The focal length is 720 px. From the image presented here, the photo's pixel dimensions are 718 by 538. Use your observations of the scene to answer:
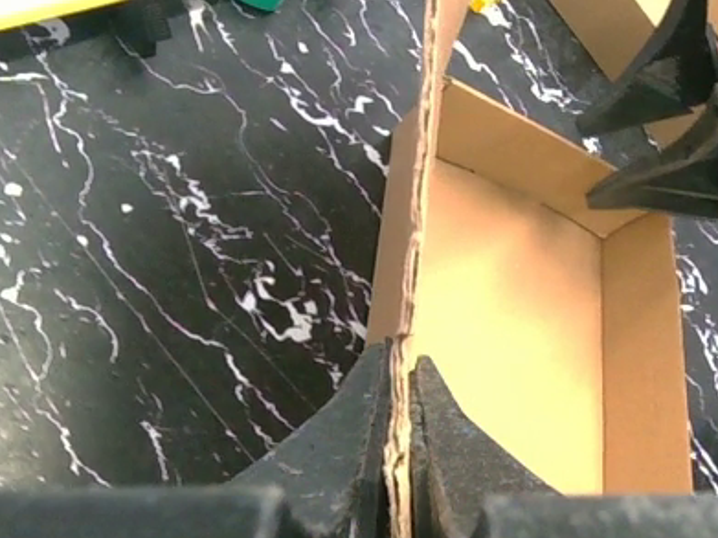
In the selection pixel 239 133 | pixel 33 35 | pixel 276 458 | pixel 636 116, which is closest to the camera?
pixel 276 458

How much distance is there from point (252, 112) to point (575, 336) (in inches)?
9.66

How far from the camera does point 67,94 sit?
35.9 cm

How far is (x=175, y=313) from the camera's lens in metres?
0.348

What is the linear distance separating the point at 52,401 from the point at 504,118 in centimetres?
28.2

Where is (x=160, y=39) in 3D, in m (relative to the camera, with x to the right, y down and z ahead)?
(-0.097, -0.113, 0.362)

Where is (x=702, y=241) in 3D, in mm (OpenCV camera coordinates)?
(286, -23, 580)

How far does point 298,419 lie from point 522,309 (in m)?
0.166

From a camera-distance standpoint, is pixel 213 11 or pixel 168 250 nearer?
pixel 168 250

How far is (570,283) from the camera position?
47.6cm

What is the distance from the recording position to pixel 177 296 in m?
0.352

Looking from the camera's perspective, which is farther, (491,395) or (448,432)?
(491,395)

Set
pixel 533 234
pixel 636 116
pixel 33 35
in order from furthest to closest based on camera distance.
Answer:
pixel 533 234 → pixel 636 116 → pixel 33 35

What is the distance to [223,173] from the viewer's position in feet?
1.264

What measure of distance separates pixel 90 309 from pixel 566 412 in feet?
0.915

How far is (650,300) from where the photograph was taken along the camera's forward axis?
1.474ft

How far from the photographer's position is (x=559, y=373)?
0.444 m

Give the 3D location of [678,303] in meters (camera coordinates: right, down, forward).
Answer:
(0.197, 0.022, 0.431)

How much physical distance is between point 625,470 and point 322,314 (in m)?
0.206

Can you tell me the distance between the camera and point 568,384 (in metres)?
0.444

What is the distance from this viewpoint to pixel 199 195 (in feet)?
1.229

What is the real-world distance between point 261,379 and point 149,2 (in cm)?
18.9
